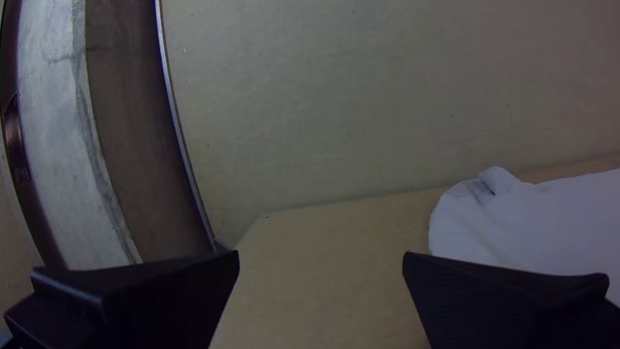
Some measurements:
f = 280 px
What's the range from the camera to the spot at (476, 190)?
43.1 centimetres
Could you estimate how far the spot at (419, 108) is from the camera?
51.6 centimetres
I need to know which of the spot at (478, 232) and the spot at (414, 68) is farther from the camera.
the spot at (414, 68)
